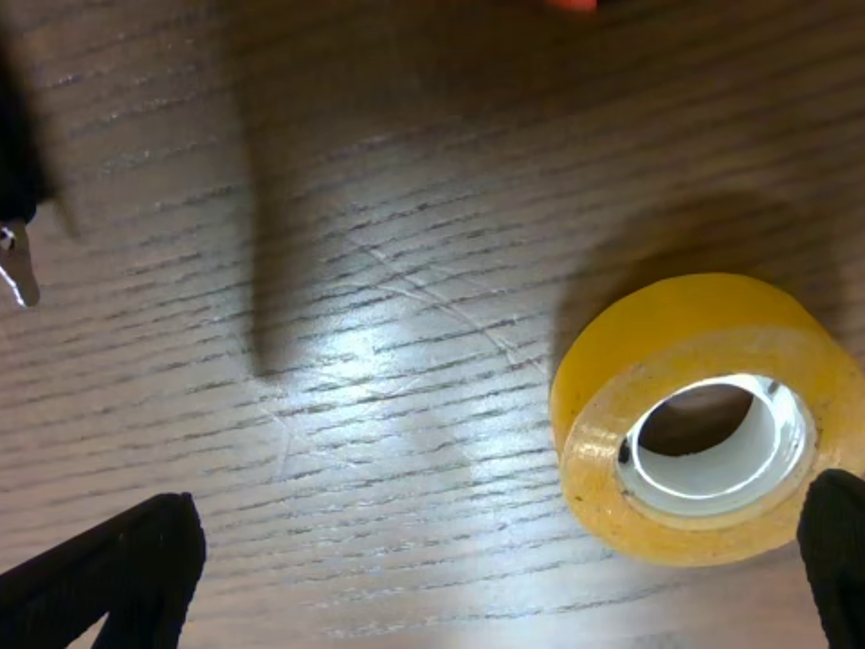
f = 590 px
Question: As viewed from the wrist camera, by how much is the roll at pixel 714,419 above or below the gripper's line? Answer in metres.
Answer: 0.003 meters up

Question: Is the roll at pixel 714,419 further left than the gripper is?
[a] No [b] Yes
Answer: a

Question: Along the line the hand is pointing, how far ahead of the fingertips does the roll at pixel 714,419 lie?
[a] 0.044 meters [b] 0.065 meters [c] 0.030 meters [d] 0.096 meters
Answer: c

